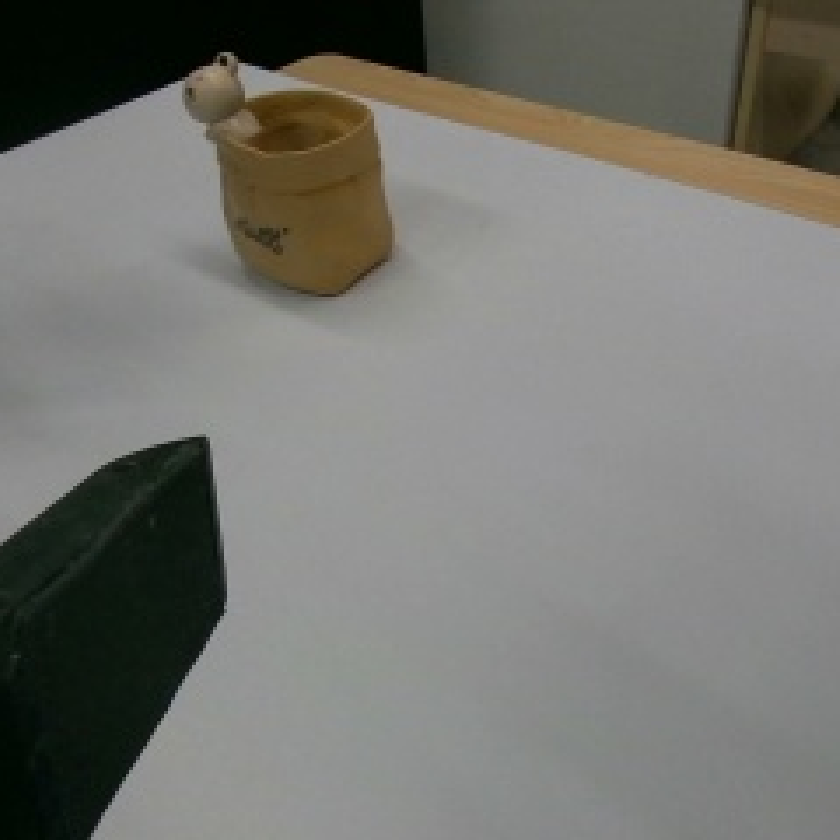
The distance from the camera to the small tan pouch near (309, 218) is thirty-five centimetres.
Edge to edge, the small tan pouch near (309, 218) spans seven centimetres.
